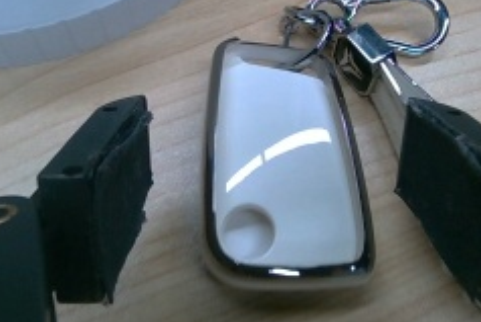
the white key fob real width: 39 millimeters.
